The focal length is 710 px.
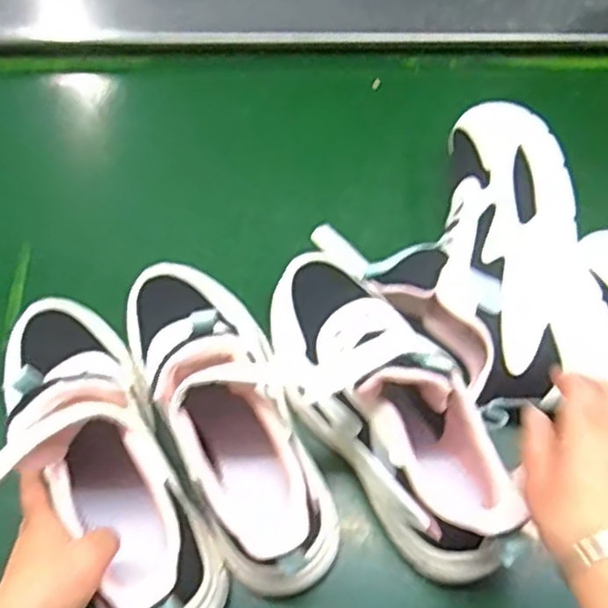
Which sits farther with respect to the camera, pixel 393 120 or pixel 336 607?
pixel 393 120

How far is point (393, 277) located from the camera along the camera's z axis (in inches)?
21.97

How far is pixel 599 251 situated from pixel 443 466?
0.651 ft

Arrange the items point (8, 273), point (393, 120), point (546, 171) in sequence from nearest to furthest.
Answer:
1. point (546, 171)
2. point (8, 273)
3. point (393, 120)

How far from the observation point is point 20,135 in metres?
0.659

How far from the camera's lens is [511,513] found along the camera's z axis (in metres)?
0.416

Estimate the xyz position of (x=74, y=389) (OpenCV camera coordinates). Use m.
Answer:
(-0.137, 0.052, 0.425)

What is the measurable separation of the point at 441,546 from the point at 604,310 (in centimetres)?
20.7

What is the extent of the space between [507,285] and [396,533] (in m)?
0.198

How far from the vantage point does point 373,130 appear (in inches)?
27.56

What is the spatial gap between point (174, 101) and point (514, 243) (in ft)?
1.130

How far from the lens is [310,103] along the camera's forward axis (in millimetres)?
704

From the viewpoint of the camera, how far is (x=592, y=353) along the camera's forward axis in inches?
19.59

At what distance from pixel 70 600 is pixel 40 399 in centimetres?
11.7

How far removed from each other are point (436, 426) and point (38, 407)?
0.898 feet

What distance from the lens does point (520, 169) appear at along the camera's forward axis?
1.817 feet

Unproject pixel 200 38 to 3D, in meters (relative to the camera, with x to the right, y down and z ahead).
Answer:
(-0.098, -0.251, 0.705)

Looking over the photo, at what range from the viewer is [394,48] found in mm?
729

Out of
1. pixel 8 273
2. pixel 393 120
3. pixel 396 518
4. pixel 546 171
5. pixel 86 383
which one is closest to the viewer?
pixel 86 383

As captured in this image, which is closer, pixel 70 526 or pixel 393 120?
pixel 70 526

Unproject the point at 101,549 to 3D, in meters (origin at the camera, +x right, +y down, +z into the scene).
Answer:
(-0.124, 0.151, 0.425)

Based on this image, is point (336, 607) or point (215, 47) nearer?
point (336, 607)

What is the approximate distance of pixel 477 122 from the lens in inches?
23.66
